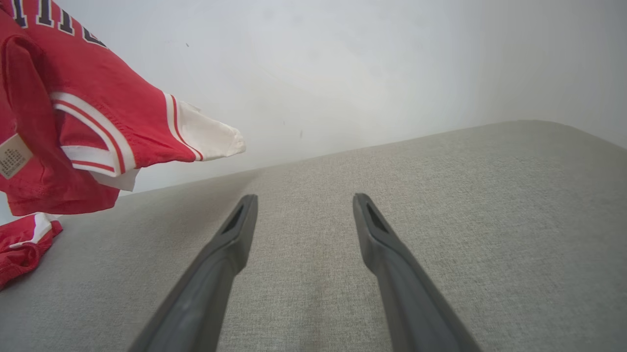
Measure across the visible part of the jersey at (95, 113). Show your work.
Physical size: about 10.1 cm
Edge pixels: (66, 155), (128, 66)
Size in pixels = sqrt((128 - 66)^2 + (155 - 66)^2) = 108 px
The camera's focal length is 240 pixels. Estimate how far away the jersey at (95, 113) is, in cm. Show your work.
Distance from the camera = focal length * physical size / size in pixels = 240 * 10.1 / 108 = 22.4 cm
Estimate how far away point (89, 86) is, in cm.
19.9
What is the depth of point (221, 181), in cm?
42.1
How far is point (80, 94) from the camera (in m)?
0.194
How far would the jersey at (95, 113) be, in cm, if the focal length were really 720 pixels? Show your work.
Distance from the camera = focal length * physical size / size in pixels = 720 * 10.1 / 108 = 67.3 cm
